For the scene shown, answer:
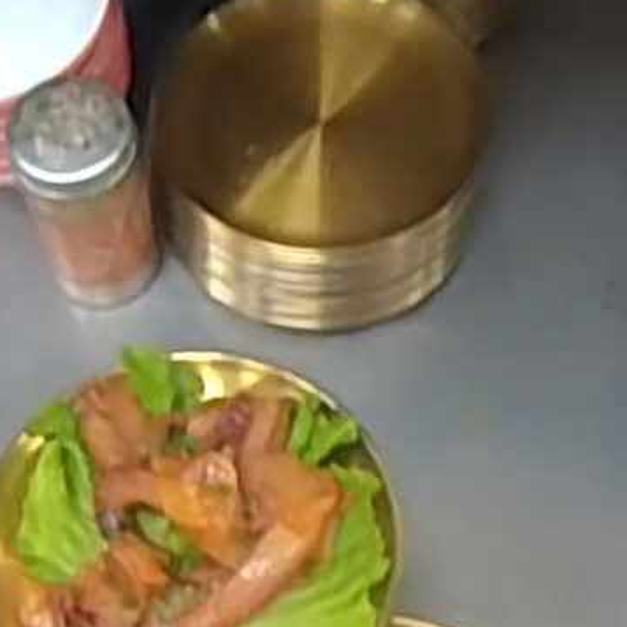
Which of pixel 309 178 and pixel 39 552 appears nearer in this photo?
pixel 39 552

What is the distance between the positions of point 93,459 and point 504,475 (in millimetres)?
248

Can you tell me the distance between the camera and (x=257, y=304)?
2.374 ft

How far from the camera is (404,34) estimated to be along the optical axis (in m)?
0.665

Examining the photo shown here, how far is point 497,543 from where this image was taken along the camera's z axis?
67.0 cm

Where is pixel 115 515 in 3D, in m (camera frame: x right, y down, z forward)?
(-0.078, 0.079, 0.511)

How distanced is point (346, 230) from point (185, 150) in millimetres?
92

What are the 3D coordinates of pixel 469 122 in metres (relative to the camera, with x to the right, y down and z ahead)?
(0.076, -0.093, 0.668)

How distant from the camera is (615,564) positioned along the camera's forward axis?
65.8 centimetres

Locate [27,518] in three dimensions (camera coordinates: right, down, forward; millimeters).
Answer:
(-114, 81, 513)

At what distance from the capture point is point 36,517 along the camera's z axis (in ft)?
1.690

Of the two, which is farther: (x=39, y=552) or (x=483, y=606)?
(x=483, y=606)

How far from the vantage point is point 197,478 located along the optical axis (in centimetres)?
49.0

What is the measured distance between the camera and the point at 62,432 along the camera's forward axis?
20.92 inches

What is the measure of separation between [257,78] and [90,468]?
0.243 meters

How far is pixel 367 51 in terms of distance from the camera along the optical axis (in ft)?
2.197

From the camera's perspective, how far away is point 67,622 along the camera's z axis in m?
0.487

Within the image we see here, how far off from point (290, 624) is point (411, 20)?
0.316 metres

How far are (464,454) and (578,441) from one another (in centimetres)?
6.0

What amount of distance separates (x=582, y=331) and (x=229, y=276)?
19.1 centimetres
